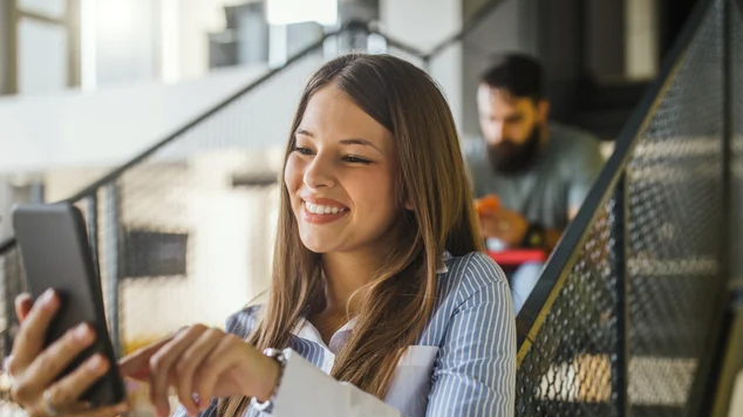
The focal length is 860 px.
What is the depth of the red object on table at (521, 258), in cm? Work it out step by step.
Edge pixels: (491, 258), (547, 254)
Actual span ≈ 18.1 cm
Span in the image = √((547 − 491)² + (258 − 254)²) = 56 px
Distance = focal length × actual span / span in the image = 860 × 18.1 / 56 = 278.0 cm
